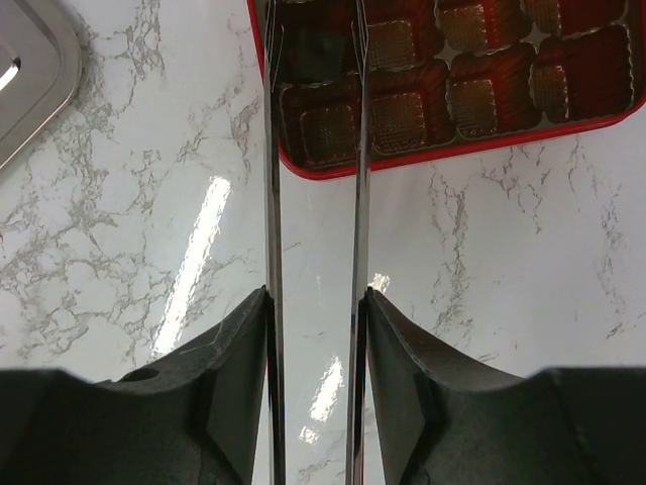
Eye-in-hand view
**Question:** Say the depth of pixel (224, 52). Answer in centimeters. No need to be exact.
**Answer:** 25 centimeters

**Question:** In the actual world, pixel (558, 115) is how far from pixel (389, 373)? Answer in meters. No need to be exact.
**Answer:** 0.22 meters

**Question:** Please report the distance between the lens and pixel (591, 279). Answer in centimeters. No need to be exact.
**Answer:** 25 centimeters

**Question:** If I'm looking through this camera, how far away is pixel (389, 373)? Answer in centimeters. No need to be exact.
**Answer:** 10 centimeters

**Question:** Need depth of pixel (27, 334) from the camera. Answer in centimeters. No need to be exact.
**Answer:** 28 centimeters

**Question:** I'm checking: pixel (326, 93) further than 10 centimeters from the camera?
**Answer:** Yes

